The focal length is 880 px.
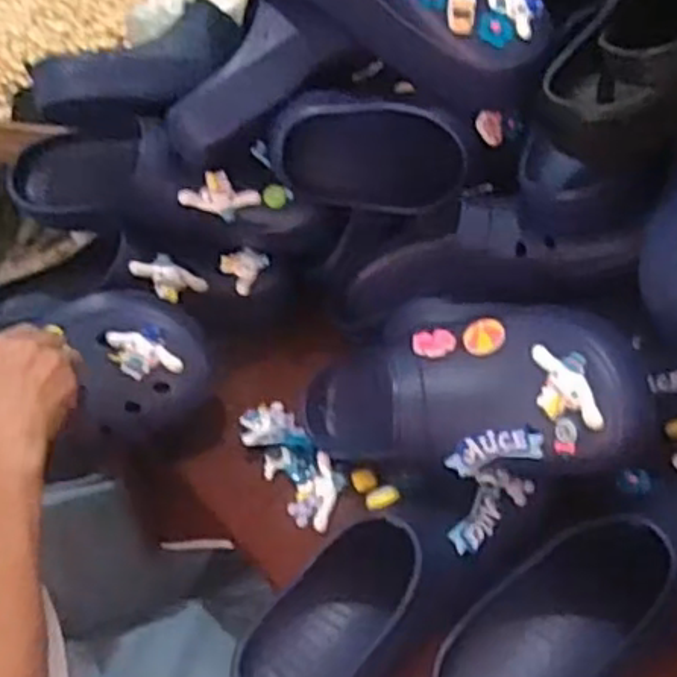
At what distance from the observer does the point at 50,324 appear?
720mm

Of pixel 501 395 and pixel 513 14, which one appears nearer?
pixel 501 395

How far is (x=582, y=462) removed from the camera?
1.745ft

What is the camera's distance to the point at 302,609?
61.3 cm

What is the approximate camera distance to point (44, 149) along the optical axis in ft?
2.689

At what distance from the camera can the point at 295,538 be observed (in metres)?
0.692

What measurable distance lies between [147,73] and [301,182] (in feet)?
0.609

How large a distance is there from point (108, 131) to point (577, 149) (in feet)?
1.380

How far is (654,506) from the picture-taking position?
60.1 centimetres

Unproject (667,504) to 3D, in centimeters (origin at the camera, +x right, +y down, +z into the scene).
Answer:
(23.0, 11.6, 60.0)

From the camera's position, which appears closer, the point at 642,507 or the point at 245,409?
the point at 642,507

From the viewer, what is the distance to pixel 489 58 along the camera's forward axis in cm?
64.5

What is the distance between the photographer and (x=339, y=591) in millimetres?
677

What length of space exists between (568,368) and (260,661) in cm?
28.0

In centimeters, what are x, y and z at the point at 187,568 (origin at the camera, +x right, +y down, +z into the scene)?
(-14.4, 22.0, 85.4)

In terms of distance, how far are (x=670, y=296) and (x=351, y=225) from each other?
1.059 ft

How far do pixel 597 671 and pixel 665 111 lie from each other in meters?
0.378

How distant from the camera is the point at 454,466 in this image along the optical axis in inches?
22.33

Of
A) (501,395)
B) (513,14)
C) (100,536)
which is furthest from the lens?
(100,536)

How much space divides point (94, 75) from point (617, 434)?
0.527m

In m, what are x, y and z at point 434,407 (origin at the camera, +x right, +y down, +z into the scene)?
(0.062, 0.045, 0.565)

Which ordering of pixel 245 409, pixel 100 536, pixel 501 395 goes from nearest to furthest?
pixel 501 395, pixel 245 409, pixel 100 536
